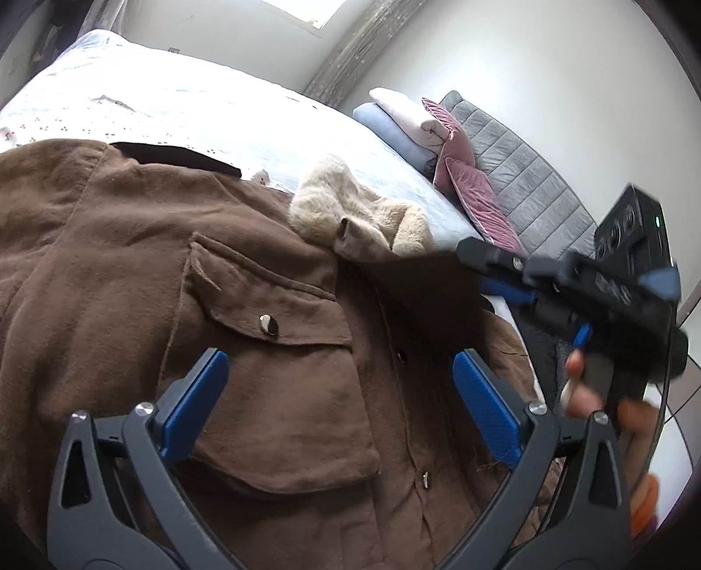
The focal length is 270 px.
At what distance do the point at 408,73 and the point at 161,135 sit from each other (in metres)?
2.552

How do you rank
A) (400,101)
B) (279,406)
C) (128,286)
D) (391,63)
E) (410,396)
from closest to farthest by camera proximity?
(128,286), (279,406), (410,396), (400,101), (391,63)

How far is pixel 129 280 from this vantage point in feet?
0.312

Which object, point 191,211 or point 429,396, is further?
point 429,396

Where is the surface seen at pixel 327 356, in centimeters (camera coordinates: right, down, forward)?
(-1.0, 4.8, 17.5)

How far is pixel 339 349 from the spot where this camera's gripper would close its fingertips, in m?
0.055

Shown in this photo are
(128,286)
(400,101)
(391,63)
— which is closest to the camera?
(128,286)

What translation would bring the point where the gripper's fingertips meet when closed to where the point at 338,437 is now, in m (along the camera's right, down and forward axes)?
(-0.002, 0.052, 0.004)

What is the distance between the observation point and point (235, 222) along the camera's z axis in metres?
0.172

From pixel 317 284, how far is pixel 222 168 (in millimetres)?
139

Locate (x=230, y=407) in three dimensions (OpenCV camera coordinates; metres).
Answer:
(-0.052, 0.058, 0.108)

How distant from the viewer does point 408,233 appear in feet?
1.135

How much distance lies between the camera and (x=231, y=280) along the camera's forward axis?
0.145m

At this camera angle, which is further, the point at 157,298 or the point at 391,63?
the point at 391,63

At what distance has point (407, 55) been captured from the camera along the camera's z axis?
1.864 meters

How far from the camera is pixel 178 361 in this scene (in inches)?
3.86

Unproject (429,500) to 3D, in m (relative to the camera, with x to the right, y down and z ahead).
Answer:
(0.061, 0.154, 0.138)

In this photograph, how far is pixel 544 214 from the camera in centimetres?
128.0

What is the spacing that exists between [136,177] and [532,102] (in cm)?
220.5

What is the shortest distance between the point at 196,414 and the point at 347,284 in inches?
7.20

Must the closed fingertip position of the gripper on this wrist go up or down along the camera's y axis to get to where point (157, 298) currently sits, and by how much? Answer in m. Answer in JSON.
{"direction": "up", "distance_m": 0.028}

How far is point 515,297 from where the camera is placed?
0.150 m

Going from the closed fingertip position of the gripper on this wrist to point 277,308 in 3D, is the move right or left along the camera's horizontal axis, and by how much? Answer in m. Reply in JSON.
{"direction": "left", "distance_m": 0.042}

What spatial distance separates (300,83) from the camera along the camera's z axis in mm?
1848

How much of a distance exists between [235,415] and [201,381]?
1.49 inches

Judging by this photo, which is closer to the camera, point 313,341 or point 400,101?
point 313,341

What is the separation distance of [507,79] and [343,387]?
2351 mm
